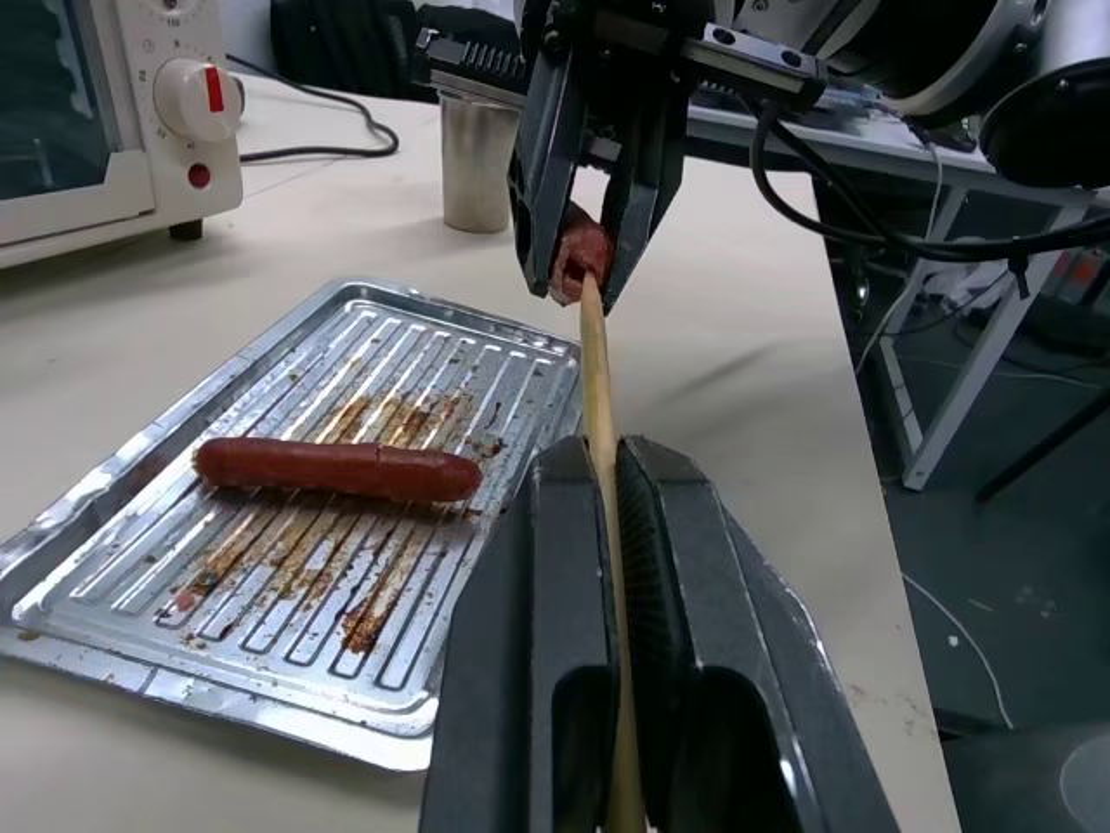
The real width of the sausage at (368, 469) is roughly 16 millimeters.
